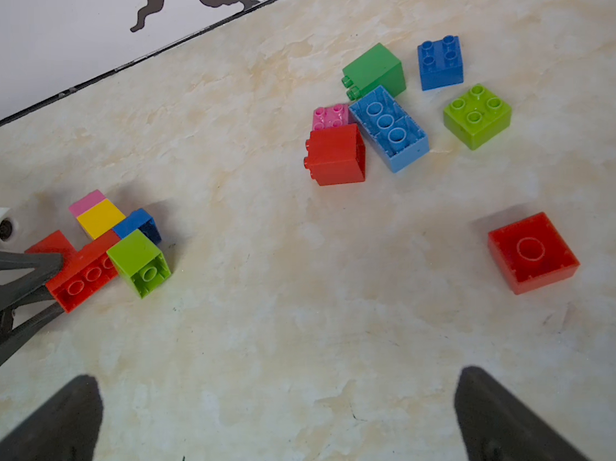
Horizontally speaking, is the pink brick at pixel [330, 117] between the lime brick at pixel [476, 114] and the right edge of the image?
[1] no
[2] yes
1
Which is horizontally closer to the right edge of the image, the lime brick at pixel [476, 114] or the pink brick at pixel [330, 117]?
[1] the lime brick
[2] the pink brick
1
